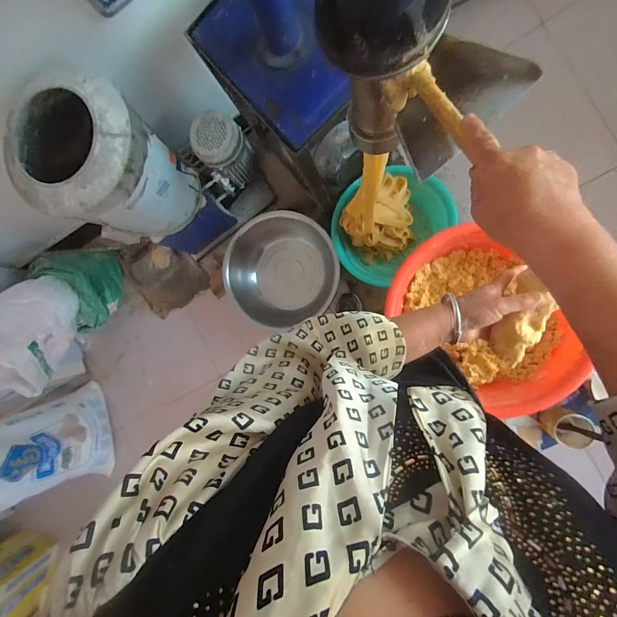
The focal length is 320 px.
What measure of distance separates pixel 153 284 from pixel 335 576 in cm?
178.8

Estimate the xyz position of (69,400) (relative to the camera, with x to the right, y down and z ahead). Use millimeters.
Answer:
(-1290, 497, 1745)

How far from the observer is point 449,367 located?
0.501m

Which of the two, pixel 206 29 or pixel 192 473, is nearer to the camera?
pixel 192 473

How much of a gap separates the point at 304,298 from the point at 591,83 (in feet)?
4.800

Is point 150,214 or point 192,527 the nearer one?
point 192,527

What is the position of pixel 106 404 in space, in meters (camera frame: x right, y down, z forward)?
(-1.169, 0.556, 1.869)

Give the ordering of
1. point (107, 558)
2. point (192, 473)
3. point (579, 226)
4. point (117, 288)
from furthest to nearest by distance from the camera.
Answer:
point (117, 288), point (579, 226), point (192, 473), point (107, 558)

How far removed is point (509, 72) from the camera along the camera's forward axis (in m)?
0.367

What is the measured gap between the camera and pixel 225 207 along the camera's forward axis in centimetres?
144.3

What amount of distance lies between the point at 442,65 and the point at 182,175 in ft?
2.966

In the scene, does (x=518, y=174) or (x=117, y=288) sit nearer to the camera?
(x=518, y=174)

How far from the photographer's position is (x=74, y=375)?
6.137ft

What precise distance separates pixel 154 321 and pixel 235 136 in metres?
1.101

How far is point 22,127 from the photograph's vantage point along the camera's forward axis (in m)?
0.873

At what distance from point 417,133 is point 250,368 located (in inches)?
13.82

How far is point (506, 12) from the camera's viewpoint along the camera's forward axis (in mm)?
1333

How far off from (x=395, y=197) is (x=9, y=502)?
1.942 meters

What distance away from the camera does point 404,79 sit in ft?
1.252

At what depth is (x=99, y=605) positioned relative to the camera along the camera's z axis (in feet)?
0.478

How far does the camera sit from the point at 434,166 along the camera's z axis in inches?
14.96

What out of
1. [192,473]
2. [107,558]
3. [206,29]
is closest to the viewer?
[107,558]

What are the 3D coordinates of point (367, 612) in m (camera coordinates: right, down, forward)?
(0.027, 0.141, 0.150)
